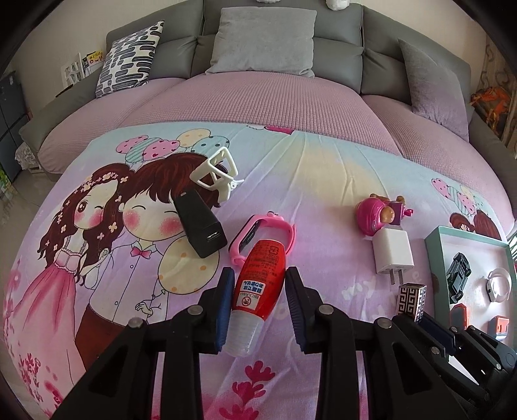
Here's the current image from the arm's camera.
the red tube at x=258, y=275 measured width (cm): 2.5
